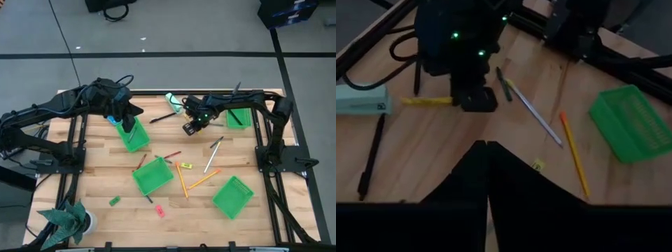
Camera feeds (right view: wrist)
Input: Tell me the gap between the fingertips and the teal-and-white block near (350, 102).
Output: 354 millimeters.
